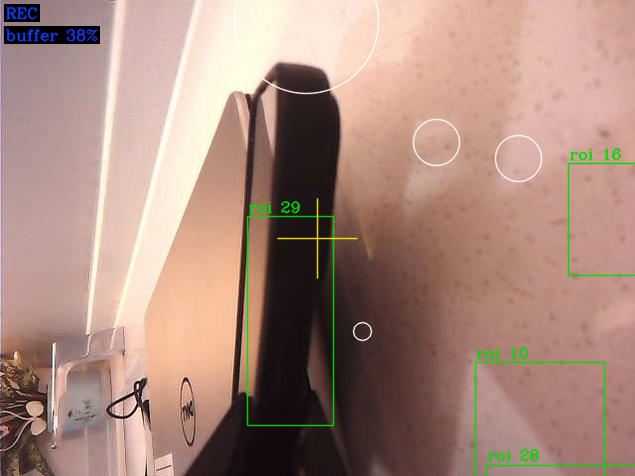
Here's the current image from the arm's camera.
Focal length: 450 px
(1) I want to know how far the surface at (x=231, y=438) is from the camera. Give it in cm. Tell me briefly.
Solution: Estimated at 8.2 cm.
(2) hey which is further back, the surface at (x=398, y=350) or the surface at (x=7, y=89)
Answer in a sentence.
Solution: The farther one is the surface at (x=7, y=89).
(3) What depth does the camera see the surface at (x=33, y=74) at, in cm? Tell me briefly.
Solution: 37.7 cm.
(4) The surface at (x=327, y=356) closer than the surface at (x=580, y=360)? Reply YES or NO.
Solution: NO
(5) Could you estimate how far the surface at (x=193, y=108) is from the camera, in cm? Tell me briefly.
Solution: 30.1 cm or so.
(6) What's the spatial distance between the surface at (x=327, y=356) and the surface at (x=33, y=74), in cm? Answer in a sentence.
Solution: They're about 37.5 cm apart.
